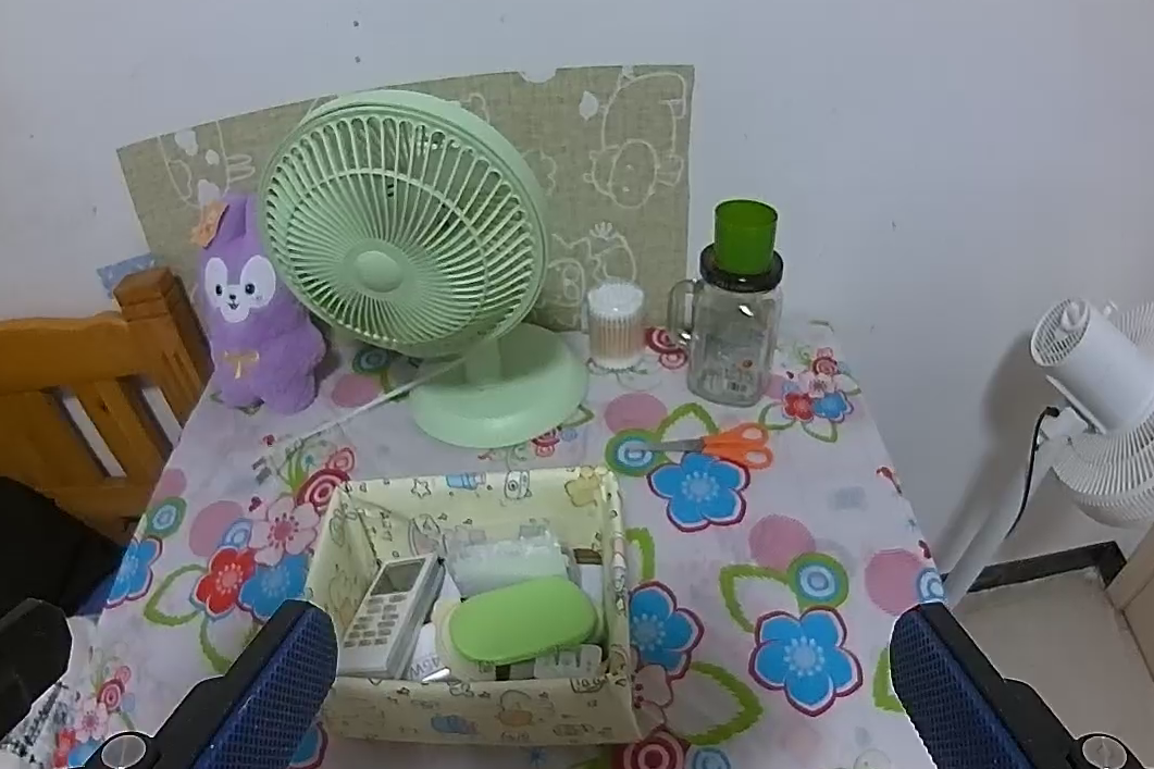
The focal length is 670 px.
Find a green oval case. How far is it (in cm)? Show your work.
Pixel: (520, 623)
Edges: (452, 641), (591, 601)
Size in pixels = √((591 - 452)² + (641 - 601)²) = 145 px
Physical size ≈ 9.1 cm
Depth = focal length · physical size / size in pixels = 670 · 9.1 / 145 = 42.0 cm
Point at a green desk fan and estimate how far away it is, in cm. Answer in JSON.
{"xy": [409, 248], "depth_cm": 40.7}
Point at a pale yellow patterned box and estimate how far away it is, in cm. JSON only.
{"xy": [466, 705], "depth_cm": 33.3}
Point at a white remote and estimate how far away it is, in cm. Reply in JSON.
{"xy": [391, 612], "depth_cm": 40.8}
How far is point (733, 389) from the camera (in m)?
0.603
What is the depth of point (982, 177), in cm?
61.8
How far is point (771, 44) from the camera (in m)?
0.527
